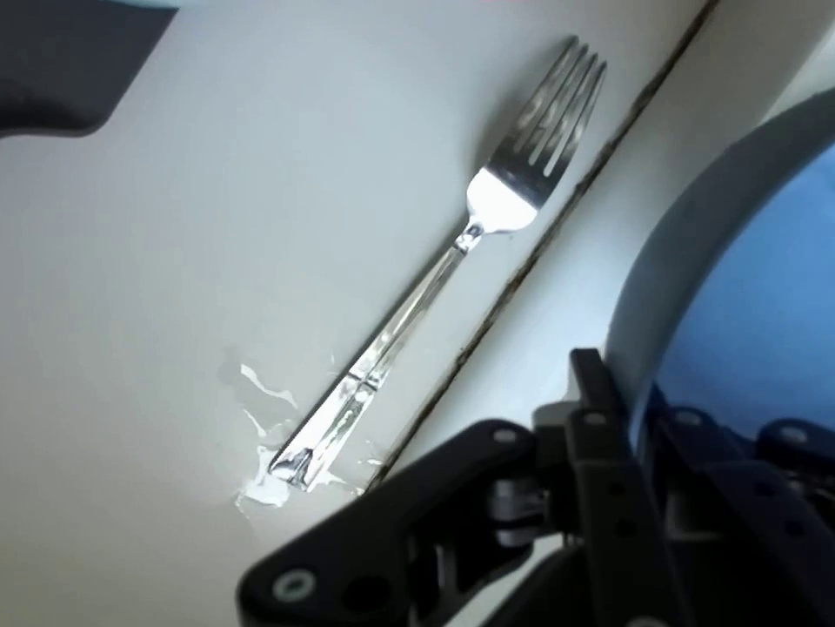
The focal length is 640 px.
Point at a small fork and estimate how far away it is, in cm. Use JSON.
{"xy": [511, 185], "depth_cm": 22.6}
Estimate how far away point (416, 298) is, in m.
0.243
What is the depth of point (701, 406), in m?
0.179
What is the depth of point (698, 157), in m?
0.242
